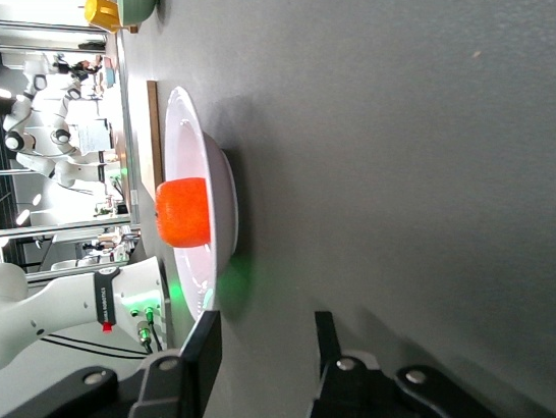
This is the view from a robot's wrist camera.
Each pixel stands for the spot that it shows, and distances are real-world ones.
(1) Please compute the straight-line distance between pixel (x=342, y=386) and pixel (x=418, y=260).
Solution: 5.9 cm
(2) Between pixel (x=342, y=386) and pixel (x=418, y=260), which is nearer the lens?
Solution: Pixel (x=342, y=386)
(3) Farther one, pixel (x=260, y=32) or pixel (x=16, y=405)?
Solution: Pixel (x=16, y=405)
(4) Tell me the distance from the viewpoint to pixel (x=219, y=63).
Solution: 34.3 cm
